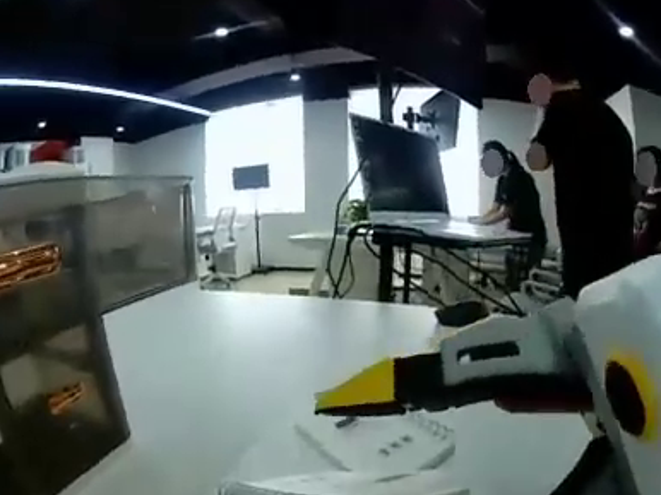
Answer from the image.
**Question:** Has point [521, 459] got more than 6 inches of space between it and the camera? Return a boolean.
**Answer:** true

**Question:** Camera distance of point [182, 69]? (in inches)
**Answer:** Around 150.8 inches.

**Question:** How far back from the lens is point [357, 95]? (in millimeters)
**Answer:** 4577 millimeters or so.

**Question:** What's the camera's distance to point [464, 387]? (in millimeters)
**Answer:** Estimated at 131 millimeters.

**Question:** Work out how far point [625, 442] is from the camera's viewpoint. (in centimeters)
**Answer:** About 6.7 centimeters from the camera.

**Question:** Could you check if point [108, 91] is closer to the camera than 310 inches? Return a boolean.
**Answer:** true

